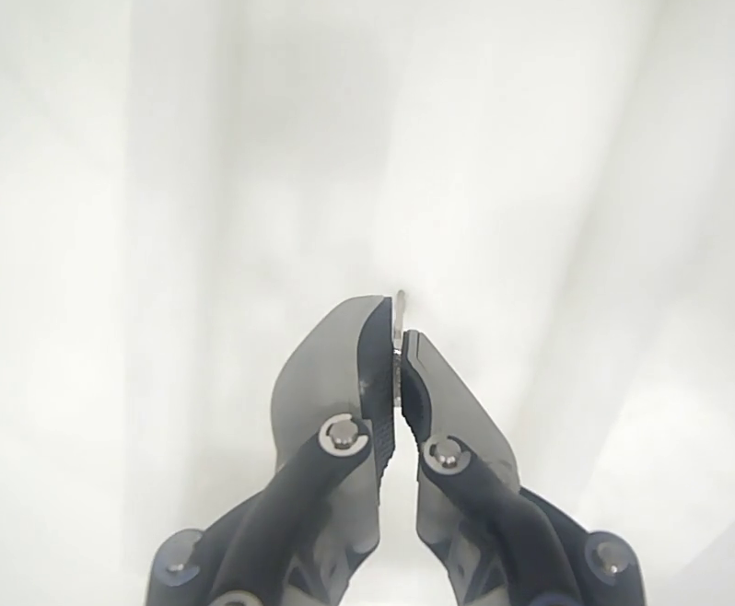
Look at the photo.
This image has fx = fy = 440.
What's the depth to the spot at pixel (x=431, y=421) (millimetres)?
99 millimetres
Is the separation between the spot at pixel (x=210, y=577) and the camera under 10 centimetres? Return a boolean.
true
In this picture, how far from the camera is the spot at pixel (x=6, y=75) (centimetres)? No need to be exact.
16 centimetres
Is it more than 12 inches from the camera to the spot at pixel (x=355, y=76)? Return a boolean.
false
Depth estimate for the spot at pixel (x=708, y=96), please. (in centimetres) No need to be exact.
16 centimetres
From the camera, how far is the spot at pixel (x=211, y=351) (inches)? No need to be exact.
8 inches
